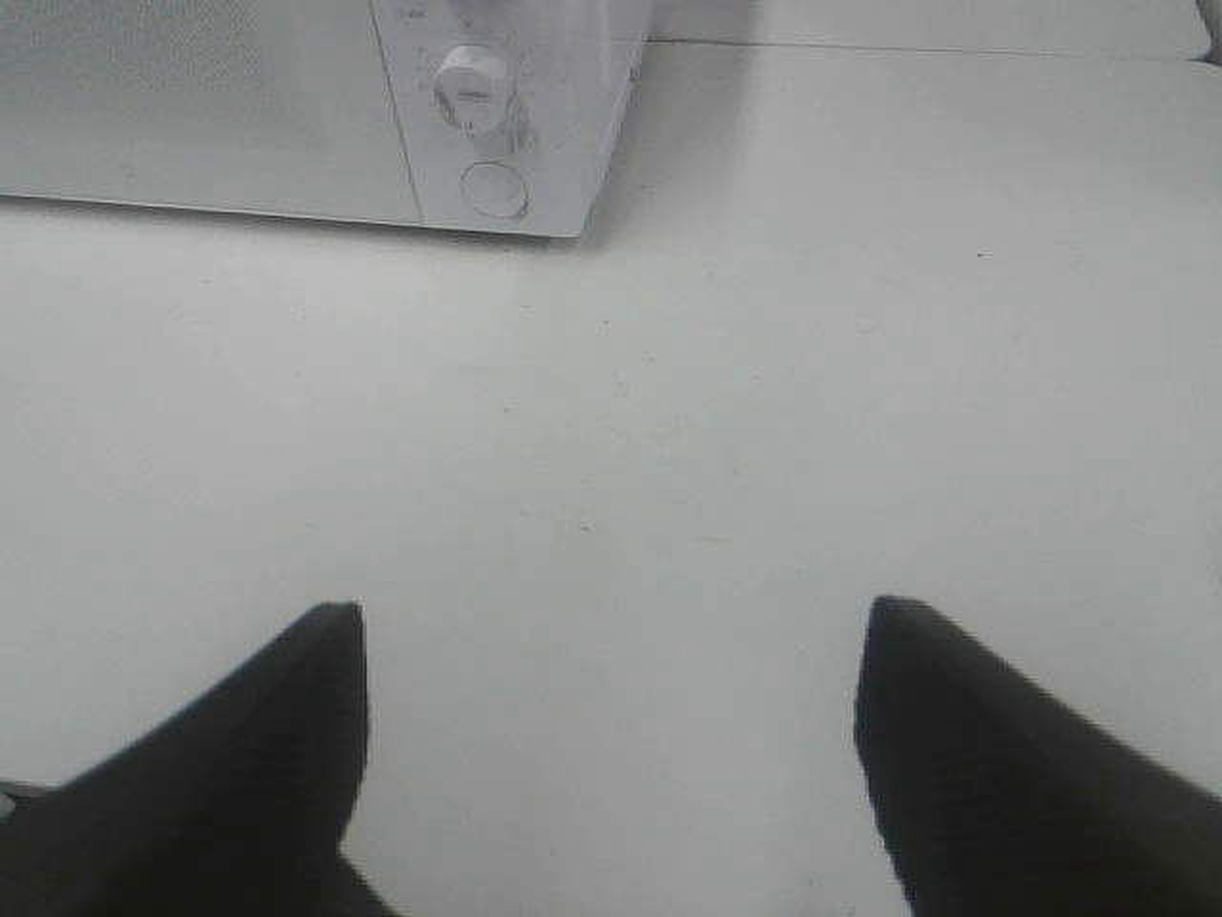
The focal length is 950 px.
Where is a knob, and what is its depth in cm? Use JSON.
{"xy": [474, 86], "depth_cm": 45.1}
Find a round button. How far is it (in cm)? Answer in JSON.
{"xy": [493, 188], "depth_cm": 51.4}
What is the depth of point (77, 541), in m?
0.434
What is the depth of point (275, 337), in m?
0.516
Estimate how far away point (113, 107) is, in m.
0.521
